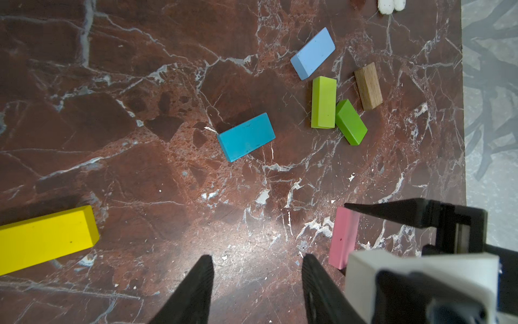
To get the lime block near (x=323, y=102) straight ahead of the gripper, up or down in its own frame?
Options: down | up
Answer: up
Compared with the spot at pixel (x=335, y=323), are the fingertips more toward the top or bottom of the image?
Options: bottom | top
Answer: top
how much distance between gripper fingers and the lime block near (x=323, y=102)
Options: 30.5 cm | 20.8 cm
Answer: 20.8 cm
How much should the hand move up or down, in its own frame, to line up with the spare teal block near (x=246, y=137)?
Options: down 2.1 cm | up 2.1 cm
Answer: up 2.1 cm
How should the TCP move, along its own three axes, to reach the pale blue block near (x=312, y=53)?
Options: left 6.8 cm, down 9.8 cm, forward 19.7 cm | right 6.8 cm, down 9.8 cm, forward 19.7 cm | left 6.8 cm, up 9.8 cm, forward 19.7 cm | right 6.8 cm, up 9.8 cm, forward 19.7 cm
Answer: right 6.8 cm, up 9.8 cm, forward 19.7 cm
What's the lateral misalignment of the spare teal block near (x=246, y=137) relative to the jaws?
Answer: left 1.3 cm
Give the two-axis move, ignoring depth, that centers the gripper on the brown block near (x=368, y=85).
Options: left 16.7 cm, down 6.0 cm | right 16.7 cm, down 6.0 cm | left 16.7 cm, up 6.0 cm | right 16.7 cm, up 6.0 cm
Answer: right 16.7 cm, up 6.0 cm
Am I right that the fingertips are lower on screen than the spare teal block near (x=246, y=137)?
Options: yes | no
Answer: yes
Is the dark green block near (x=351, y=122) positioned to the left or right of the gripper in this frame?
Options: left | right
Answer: right
